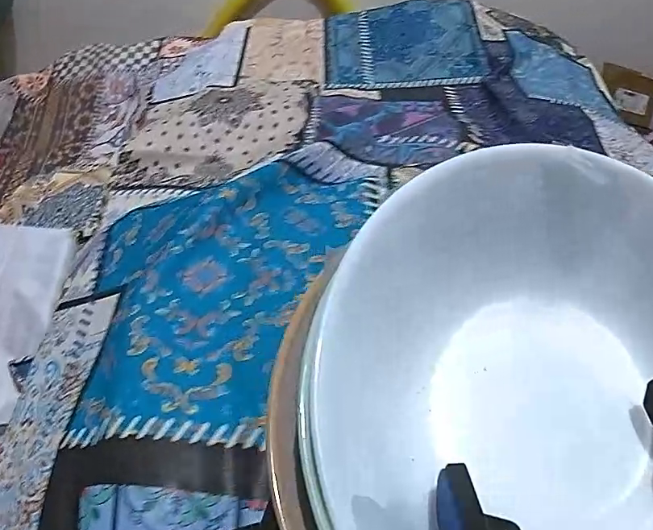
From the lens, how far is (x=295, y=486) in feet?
0.29

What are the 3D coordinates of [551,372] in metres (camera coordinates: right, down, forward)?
(0.068, 0.031, 0.136)

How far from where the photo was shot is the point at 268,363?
295 millimetres

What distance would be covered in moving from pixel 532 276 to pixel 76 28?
1.72 m

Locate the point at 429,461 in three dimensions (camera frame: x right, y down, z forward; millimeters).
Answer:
(26, 49, 116)

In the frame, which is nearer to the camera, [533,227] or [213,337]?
[533,227]

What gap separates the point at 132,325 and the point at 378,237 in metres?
0.24

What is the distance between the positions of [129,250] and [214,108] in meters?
0.27

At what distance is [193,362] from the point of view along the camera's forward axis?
29.0 cm

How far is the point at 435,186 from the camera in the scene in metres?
0.12

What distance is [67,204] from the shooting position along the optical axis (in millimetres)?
621

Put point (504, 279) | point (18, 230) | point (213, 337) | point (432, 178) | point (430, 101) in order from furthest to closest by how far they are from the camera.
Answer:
point (430, 101) > point (18, 230) > point (213, 337) > point (504, 279) > point (432, 178)

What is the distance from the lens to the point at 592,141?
57.8cm

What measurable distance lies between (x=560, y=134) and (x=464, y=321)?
53.9cm

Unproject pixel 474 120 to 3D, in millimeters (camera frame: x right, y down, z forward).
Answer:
(187, -196, 614)

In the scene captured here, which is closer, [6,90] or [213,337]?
[213,337]

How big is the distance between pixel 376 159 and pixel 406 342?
1.260 feet

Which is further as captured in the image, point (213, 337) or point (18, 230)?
point (18, 230)

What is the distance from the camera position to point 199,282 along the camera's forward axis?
34.1cm

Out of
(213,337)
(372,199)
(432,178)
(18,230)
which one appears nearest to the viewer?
(432,178)

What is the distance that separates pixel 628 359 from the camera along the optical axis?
0.14 metres

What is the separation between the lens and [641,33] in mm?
1478
